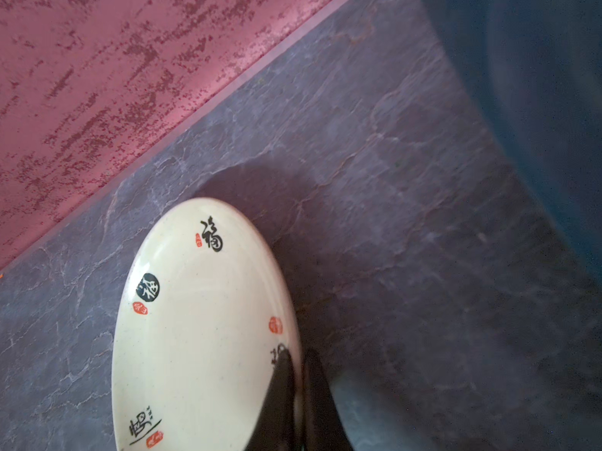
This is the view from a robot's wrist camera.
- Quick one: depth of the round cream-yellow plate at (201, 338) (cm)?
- 14.7 cm
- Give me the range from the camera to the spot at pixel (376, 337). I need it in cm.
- 11.1 cm
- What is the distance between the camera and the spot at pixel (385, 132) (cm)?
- 13.0 cm
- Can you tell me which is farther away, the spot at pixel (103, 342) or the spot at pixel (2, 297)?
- the spot at pixel (2, 297)
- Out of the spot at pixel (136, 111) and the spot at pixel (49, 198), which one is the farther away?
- the spot at pixel (49, 198)
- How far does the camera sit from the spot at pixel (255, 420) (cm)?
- 11.9 cm
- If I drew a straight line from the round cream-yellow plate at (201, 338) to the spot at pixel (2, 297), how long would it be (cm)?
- 37.1 cm
